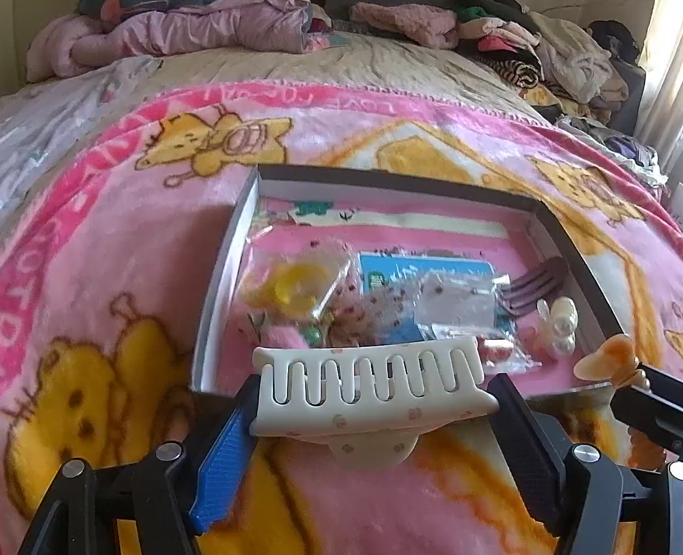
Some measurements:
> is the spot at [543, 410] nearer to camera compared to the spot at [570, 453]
no
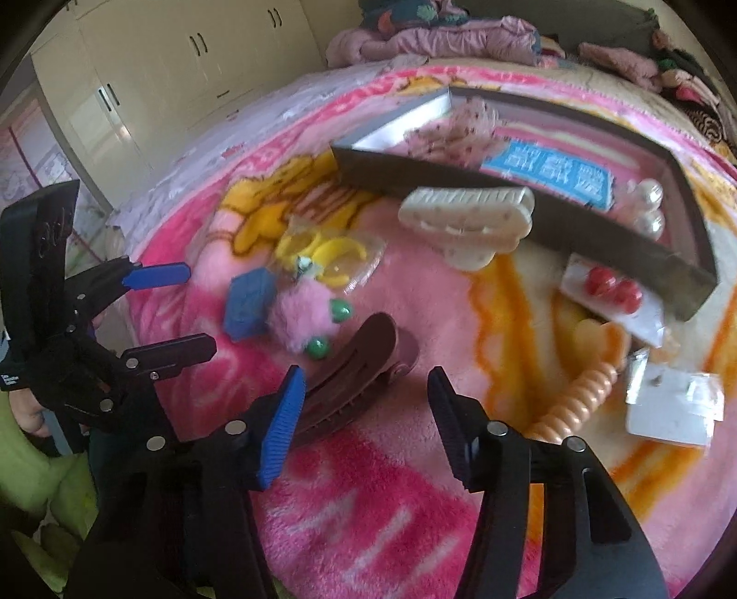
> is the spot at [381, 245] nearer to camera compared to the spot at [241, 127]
yes
